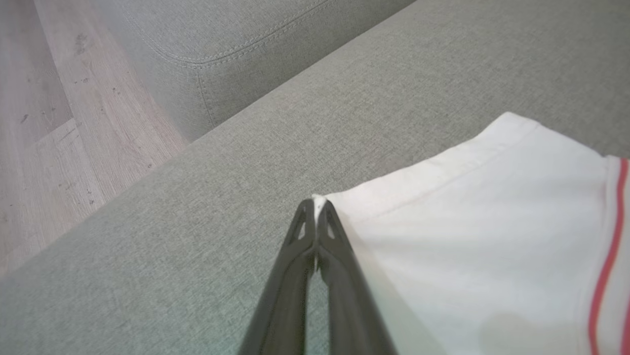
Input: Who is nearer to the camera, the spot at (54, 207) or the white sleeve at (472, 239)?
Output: The nearer one is the white sleeve at (472, 239).
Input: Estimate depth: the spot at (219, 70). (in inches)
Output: Maybe 10.4 in.
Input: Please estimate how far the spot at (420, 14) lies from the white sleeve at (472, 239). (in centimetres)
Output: Close to 19.2 cm.
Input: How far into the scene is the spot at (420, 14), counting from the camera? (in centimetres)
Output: 20.9 cm, roughly.
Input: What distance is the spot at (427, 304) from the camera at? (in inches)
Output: It's roughly 4.1 in from the lens.
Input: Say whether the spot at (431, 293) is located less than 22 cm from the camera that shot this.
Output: Yep.
